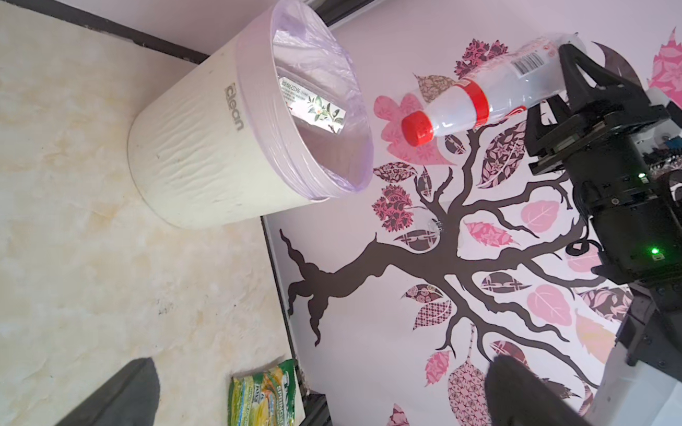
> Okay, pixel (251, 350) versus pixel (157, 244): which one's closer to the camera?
pixel (157, 244)
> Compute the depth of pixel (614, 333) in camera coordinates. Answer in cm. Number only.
57.4
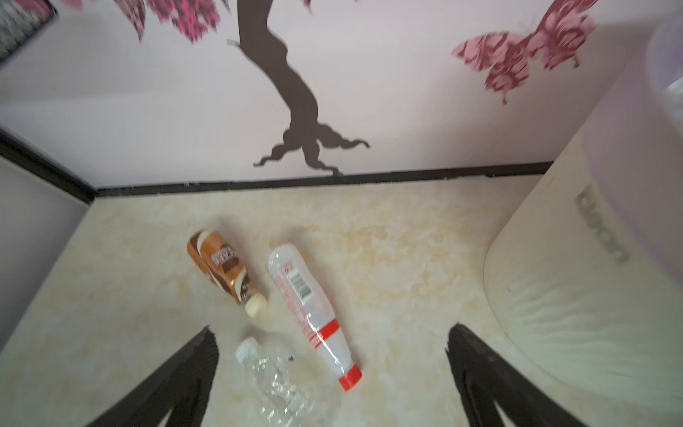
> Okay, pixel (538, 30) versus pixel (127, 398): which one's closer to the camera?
pixel (127, 398)
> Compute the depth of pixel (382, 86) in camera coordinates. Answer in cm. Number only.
38.4
